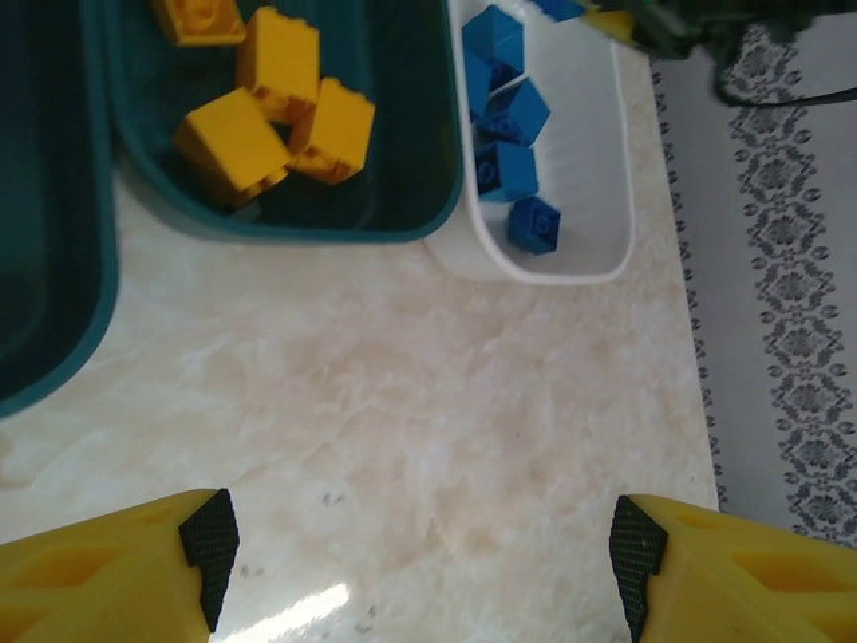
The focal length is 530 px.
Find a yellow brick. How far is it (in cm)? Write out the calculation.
Position in the image: (277, 54)
Edges: (238, 50), (317, 83)
Span in pixels = √((317 - 238)² + (83 - 50)²) = 86 px
Real span ≈ 4.2 cm
Distance = focal length × real span / span in pixels = 530 × 4.2 / 86 = 25.9 cm
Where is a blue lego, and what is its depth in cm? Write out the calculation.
Position in the image: (533, 221)
Edges: (530, 250), (537, 197)
Span in pixels = √((537 - 530)² + (250 - 197)²) = 53 px
Real span ≈ 3.8 cm
Distance = focal length × real span / span in pixels = 530 × 3.8 / 53 = 38.0 cm
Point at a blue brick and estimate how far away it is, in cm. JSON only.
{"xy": [492, 36], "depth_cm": 35.0}
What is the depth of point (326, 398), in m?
0.291
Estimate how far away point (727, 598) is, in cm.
6.1
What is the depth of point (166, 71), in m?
0.251
